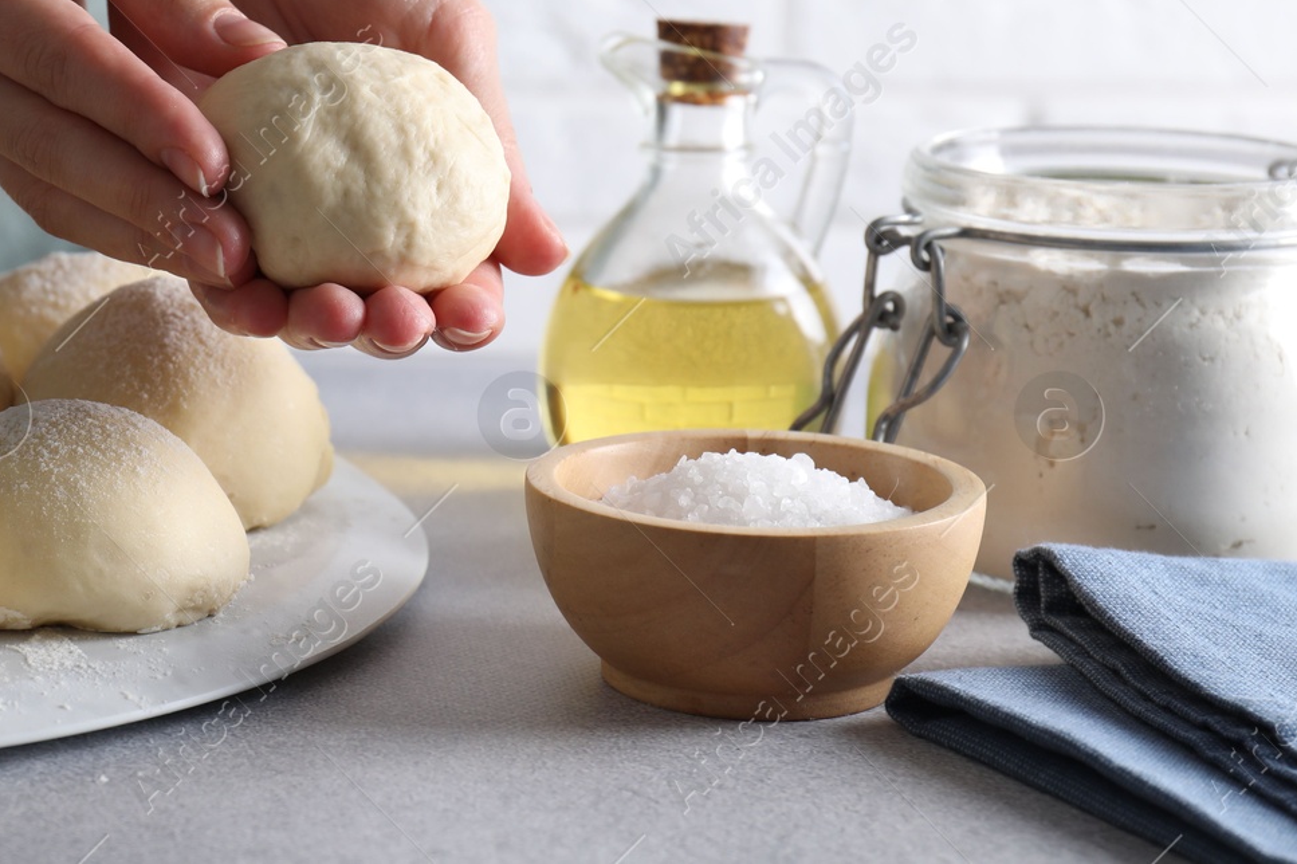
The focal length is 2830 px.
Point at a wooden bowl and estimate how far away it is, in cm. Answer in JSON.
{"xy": [751, 577], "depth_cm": 67.5}
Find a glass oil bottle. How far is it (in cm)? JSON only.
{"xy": [702, 251], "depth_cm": 85.5}
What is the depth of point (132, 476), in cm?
74.1
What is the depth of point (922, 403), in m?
0.784
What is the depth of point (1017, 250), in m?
0.782
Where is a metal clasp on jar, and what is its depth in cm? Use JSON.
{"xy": [893, 322], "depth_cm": 80.1}
